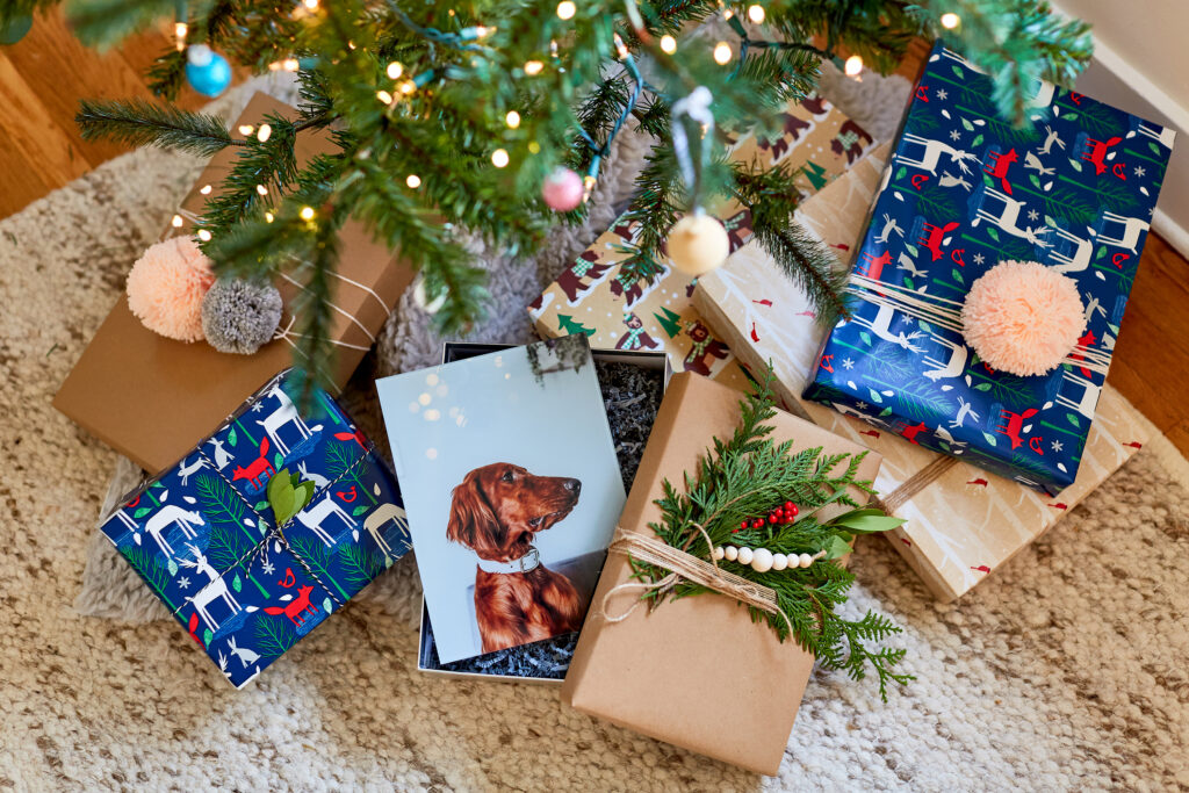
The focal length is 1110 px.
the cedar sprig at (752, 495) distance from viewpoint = 86 cm
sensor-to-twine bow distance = 85 cm
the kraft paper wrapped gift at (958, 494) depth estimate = 95 cm
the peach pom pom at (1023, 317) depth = 88 cm
